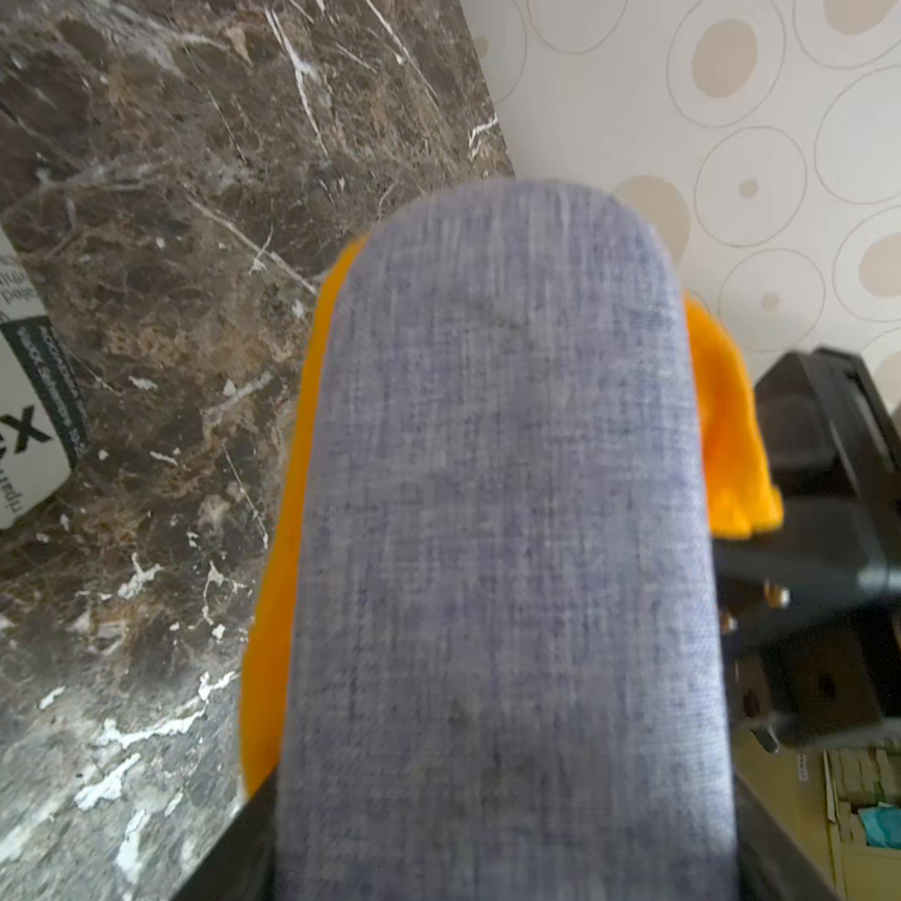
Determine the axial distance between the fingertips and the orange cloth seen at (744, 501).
around 1.9 in

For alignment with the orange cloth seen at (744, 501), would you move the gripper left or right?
right

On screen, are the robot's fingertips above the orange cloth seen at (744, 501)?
no

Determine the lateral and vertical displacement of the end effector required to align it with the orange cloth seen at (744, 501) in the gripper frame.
right 2.2 in, up 0.9 in

